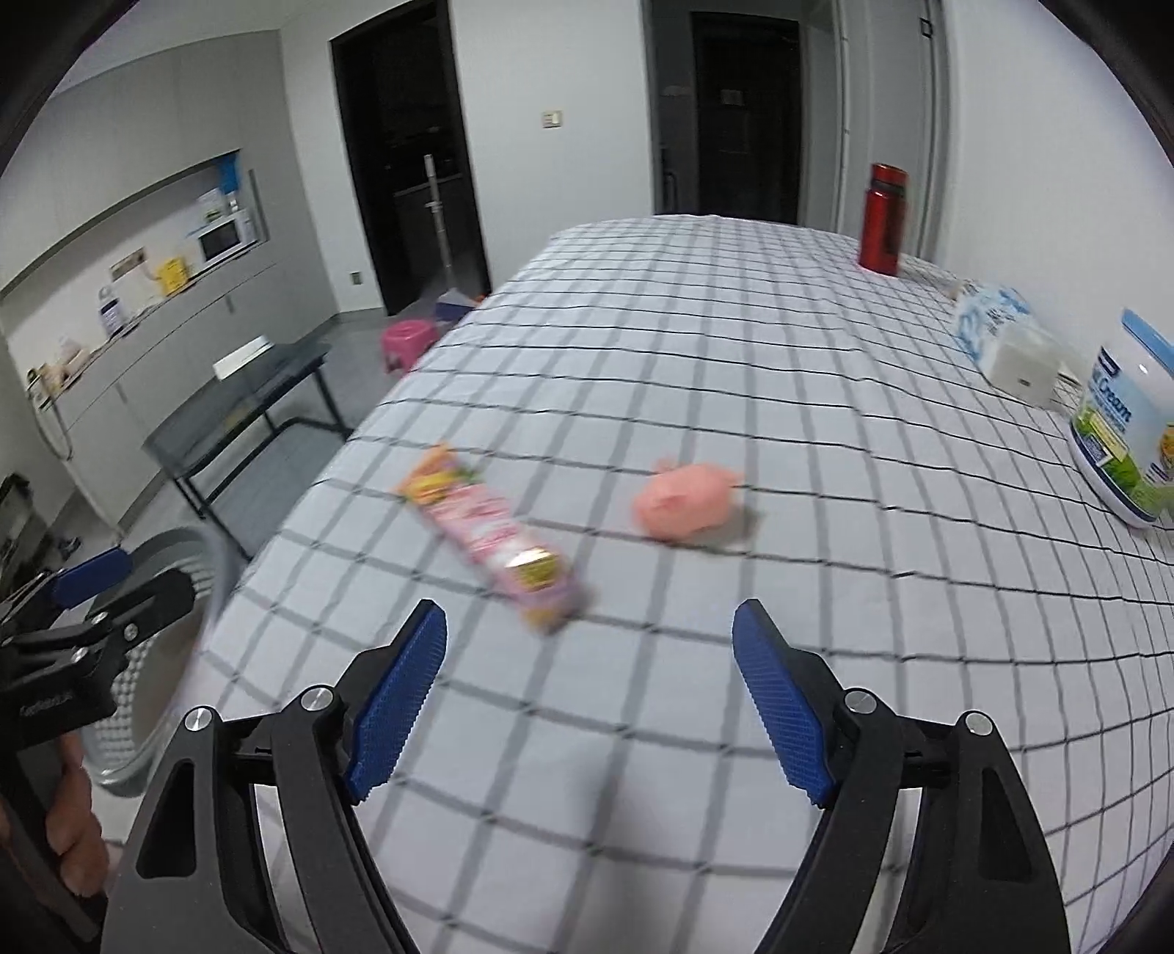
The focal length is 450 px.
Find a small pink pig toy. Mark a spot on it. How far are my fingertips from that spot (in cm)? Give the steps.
Where the fingertips would meet: pixel (593, 625), depth: about 12.9 cm
Small pink pig toy: pixel (687, 502), depth: about 19.5 cm
Ahead = object depth - fingertip depth = 19.5 - 12.9 = 6.6 cm
Right of the fingertips: about 4.1 cm
Down from the fingertips: about -3.6 cm
Straight-line distance = sqrt(ahead^2 + right^2 + down^2) = sqrt(6.6^2 + 4.1^2 + (-3.6)^2) = 8.6 cm
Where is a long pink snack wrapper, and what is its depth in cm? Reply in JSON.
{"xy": [496, 536], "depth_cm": 19.8}
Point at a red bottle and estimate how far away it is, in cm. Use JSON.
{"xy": [885, 221], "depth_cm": 47.9}
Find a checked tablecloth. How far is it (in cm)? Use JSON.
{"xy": [734, 368], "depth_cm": 32.3}
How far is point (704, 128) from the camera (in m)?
2.327
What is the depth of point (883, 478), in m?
0.229
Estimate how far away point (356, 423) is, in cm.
169.0
